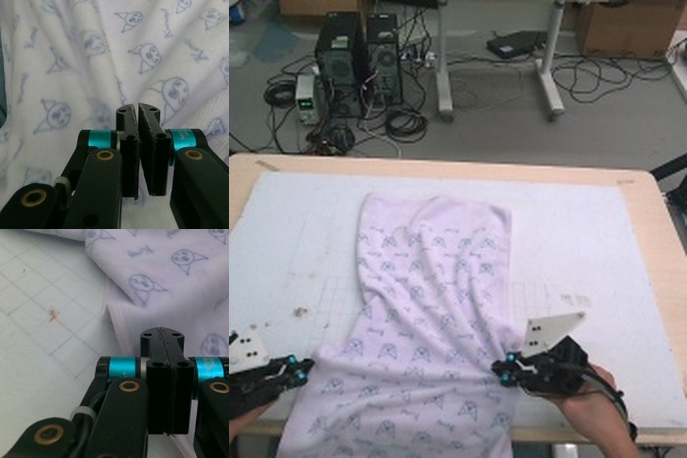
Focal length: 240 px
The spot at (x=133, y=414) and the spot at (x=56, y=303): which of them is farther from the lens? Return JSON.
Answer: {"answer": "spot at (x=56, y=303)"}
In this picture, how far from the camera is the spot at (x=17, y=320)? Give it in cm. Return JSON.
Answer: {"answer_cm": 17.2}
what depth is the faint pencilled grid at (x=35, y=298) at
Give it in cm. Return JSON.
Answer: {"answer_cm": 18.1}
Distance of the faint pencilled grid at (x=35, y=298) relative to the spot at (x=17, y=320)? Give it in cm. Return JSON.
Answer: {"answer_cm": 2.2}
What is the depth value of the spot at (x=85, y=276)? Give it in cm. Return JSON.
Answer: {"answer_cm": 19.0}
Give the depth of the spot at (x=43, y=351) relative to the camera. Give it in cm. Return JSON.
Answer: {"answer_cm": 15.8}
